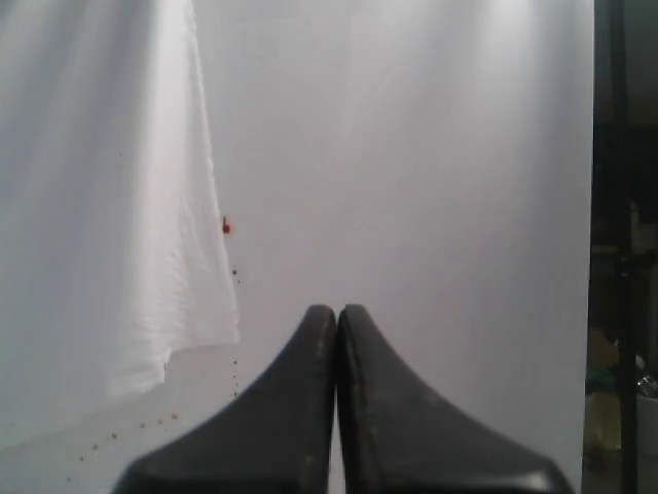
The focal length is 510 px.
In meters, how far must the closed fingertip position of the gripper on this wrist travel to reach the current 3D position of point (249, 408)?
0.05

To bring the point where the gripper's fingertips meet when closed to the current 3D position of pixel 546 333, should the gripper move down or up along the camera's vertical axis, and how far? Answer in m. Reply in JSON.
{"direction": "down", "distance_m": 0.100}

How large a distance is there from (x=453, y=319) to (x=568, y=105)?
297 millimetres

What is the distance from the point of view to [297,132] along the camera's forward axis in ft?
2.12

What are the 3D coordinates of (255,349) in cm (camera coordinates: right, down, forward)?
(-9.6, 16.3, 67.1)

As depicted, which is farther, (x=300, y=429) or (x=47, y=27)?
(x=47, y=27)

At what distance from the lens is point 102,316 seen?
59.3 centimetres

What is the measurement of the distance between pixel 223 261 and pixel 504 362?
1.246 ft

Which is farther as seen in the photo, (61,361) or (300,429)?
(61,361)

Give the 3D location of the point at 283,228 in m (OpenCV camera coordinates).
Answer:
(-0.058, 0.004, 0.655)

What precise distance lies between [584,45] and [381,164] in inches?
11.04

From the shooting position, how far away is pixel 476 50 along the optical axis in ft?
2.08

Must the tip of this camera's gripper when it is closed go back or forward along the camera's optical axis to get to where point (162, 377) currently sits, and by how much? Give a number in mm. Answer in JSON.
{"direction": "forward", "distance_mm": 465}

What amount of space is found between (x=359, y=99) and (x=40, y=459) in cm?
64.3

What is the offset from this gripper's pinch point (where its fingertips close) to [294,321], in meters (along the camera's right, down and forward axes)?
(-0.046, 0.092, 0.544)

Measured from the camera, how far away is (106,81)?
2.029 ft

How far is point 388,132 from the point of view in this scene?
0.64 m

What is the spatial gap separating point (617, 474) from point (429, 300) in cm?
219.5

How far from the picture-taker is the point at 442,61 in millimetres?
637

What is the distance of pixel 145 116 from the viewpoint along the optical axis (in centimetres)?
61.0

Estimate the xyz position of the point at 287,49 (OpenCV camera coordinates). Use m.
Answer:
(-0.052, -0.223, 0.645)

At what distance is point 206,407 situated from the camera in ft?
2.24

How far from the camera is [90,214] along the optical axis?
60.9 cm

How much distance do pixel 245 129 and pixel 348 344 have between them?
1.912ft

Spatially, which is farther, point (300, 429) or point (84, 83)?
point (84, 83)
